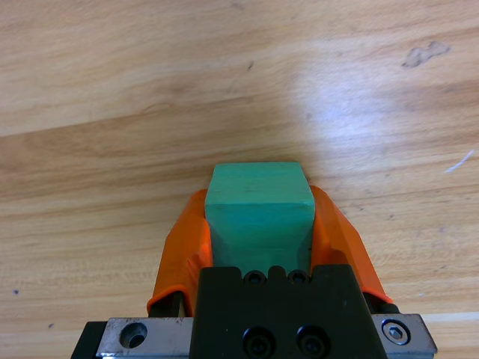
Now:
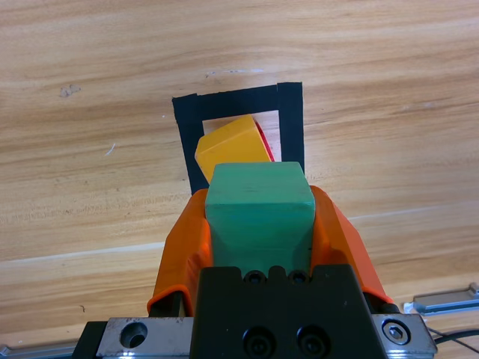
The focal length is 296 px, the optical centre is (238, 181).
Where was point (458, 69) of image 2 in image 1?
out of view
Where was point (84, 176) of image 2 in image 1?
[393, 208]
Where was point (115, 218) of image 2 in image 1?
[417, 272]
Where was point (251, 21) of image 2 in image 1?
out of view
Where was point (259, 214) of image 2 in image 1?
moved
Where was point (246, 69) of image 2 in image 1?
out of view
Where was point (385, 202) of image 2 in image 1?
out of view
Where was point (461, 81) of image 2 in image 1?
out of view
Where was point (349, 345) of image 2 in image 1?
on the gripper
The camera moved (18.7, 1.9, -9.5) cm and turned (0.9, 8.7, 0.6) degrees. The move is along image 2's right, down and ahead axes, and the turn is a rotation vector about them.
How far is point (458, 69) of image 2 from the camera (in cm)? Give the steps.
Same point in image 1: out of view, so can't triangulate
Estimated depth ≈ 23.3 cm
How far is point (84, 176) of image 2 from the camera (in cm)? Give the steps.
Same point in image 1: (393, 208)
Lens distortion: small
Corrected for the turn = (393, 208) rotated by (-0.9, -8.7, -0.6) degrees = (340, 210)
Disparity in x = 340 − 84 = 256 px
Pixels from centre = 340 − 238 = 102 px
Depth = (focal length × move right − pixels from centre × move ahead) / disparity = (296 × 18.7 − 102 × (-9.5)) / 256 = (5535.2 − (-969)) / 256 = 6504.2 / 256 = 25.4 cm
